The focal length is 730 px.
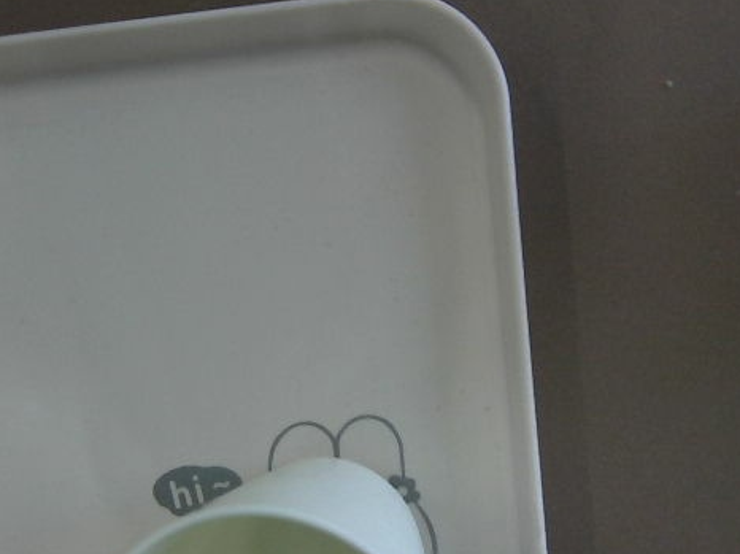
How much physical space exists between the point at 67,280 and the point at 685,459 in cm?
19.7

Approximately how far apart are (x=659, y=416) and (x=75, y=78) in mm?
205

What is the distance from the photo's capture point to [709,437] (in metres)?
0.218

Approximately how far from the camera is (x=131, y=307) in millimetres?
228

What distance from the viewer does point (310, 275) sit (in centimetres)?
22.4

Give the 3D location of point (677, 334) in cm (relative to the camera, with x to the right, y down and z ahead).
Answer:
(9.1, 1.7, 21.9)

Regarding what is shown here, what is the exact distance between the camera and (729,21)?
21.8 centimetres

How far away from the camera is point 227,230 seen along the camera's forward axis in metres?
0.226

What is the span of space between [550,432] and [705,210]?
0.080 m

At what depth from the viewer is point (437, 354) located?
222 millimetres

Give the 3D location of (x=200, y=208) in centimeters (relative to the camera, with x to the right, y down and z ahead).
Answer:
(-5.2, -2.1, 22.6)

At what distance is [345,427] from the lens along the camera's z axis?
0.733 feet

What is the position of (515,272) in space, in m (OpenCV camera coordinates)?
(0.042, -0.001, 0.215)

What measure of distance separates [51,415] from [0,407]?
0.017 metres

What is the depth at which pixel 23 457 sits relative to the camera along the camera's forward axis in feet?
0.754

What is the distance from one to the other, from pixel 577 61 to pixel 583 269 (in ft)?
0.201

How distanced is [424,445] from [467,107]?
10.2 centimetres

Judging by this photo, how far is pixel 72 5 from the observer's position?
0.230 meters
